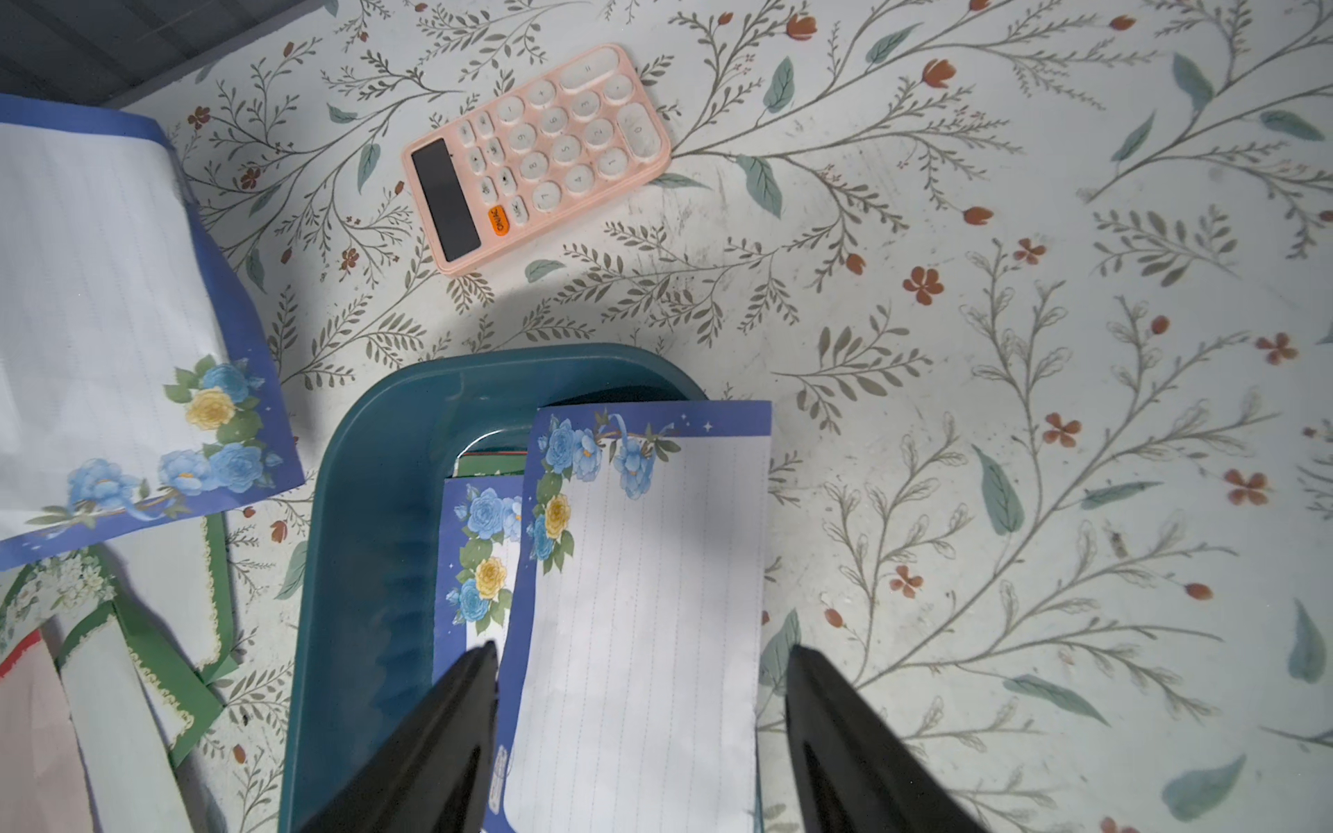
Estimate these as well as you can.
Taking the calculator as the reference, is the stationery paper at (632, 649) farther or closer from the camera's point of view? Return JSON.
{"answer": "closer"}
Taking the stationery paper at (632, 649) as the starting point, is the calculator up or down in the frame? Return JSON.
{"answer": "up"}
